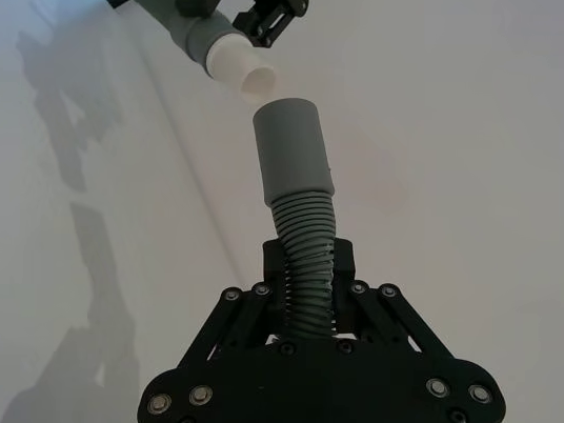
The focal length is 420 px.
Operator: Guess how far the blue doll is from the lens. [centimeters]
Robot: not in the image
Operator: How far away does the wide grey socket cuff sit from the point where this was shot (centimeters)?
Robot: 17.1 centimetres
Operator: Depth of the spot at (527,363) from the viewer (centimeters)?
Robot: 52.5 centimetres
